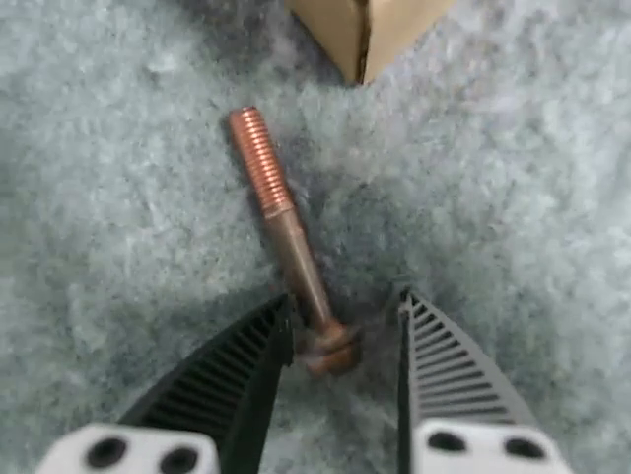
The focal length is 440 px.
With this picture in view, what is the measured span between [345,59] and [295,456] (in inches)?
4.29

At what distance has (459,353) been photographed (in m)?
0.095

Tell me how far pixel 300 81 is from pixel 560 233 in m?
0.080

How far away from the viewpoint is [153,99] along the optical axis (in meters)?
0.124

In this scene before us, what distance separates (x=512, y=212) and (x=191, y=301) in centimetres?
9.2

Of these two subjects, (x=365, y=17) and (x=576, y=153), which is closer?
(x=365, y=17)

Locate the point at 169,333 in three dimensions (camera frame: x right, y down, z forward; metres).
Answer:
(-0.043, 0.028, 0.130)

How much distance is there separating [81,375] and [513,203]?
0.435ft

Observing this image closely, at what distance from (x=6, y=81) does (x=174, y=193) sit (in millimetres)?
59

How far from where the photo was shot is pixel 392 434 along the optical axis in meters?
0.127

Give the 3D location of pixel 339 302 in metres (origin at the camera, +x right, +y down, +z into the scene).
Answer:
(0.007, 0.018, 0.124)

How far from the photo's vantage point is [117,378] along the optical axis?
13.2 centimetres

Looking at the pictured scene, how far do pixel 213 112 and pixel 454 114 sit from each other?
0.213 ft

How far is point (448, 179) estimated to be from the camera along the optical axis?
11.9cm

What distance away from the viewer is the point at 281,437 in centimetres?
13.0

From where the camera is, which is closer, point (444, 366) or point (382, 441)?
point (444, 366)

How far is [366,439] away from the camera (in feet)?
0.418

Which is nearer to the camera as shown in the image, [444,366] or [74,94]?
[444,366]

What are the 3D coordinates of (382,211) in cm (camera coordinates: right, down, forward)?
(1.8, -0.7, 12.1)

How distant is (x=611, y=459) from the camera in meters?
0.123

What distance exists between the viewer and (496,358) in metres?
0.122
